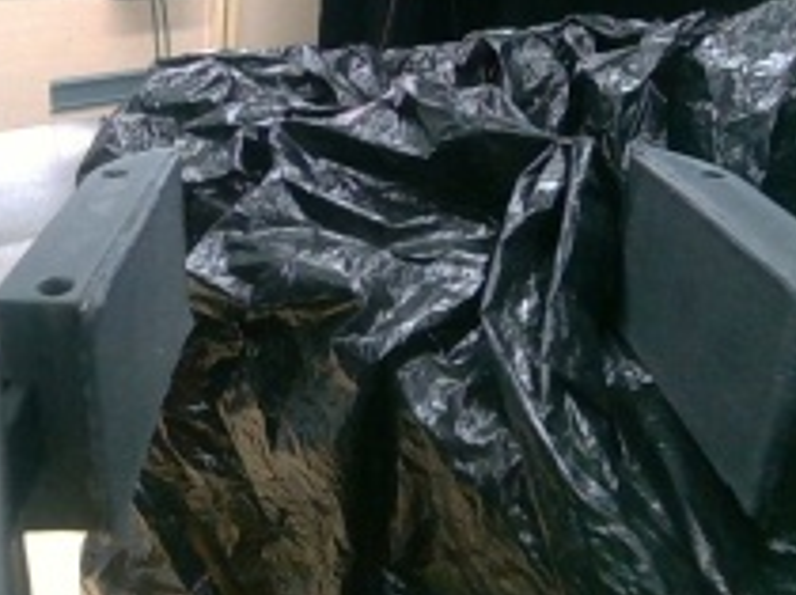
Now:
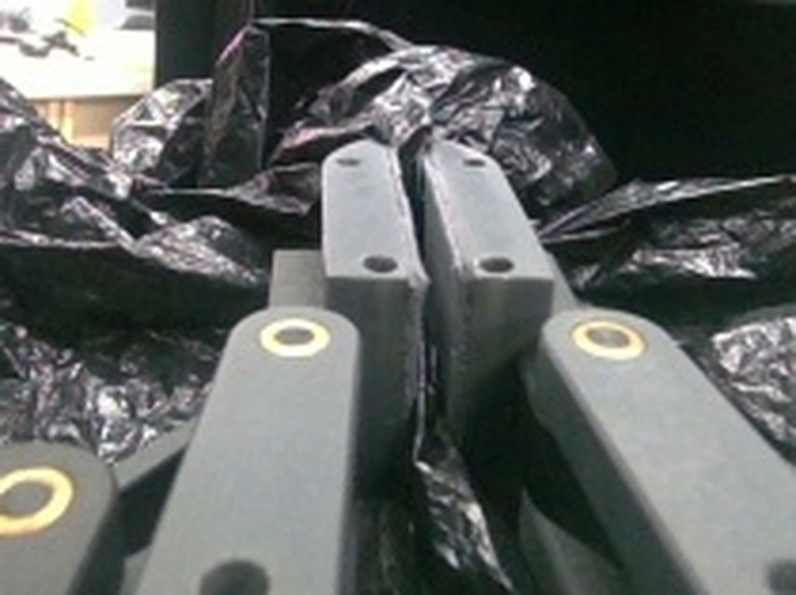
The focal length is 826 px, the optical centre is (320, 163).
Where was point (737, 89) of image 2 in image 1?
out of view
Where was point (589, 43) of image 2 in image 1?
out of view
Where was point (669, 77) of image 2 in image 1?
out of view
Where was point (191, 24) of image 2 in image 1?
out of view
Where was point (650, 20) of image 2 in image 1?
out of view
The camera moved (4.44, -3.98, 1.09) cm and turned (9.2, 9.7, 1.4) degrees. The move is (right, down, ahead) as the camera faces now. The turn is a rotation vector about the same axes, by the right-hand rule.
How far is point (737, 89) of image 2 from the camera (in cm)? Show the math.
Same point in image 1: out of view, so can't triangulate
Depth ≈ 110.0 cm
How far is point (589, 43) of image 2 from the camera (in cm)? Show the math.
Same point in image 1: out of view, so can't triangulate
Depth ≈ 124.3 cm
